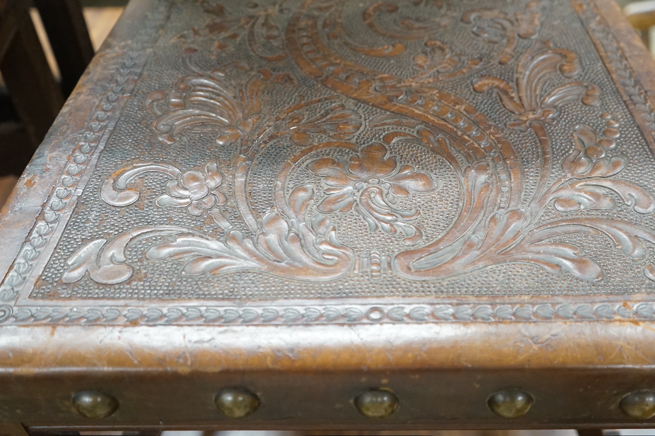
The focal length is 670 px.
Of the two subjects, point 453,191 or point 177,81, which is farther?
point 177,81

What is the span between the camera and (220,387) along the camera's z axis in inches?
20.4

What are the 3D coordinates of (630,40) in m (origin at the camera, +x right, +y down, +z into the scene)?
(0.35, -0.21, 0.75)

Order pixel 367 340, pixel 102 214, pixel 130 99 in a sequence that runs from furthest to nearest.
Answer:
pixel 130 99
pixel 102 214
pixel 367 340

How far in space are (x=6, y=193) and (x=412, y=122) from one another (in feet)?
3.04

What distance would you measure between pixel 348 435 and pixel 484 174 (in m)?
0.28

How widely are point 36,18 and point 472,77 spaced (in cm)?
178

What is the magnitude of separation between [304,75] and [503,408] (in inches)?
16.2

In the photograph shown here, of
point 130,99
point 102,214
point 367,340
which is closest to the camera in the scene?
point 367,340

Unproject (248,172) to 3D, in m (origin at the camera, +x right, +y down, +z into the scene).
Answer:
(-0.07, -0.04, 0.63)

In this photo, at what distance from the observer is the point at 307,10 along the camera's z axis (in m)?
0.84

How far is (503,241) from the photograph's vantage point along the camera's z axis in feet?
1.83

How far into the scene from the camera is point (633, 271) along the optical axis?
53cm

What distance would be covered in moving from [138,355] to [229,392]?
0.24 ft

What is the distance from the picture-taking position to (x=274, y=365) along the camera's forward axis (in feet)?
1.65

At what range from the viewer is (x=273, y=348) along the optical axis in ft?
1.65

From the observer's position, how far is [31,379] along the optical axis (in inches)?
20.2

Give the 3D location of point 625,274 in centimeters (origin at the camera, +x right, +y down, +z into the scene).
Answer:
(24, 4, 52)

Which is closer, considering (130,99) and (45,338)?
(45,338)

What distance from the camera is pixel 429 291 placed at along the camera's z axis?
1.73 feet

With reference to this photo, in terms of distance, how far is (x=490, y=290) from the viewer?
52cm

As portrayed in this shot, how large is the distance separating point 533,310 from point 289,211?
222mm
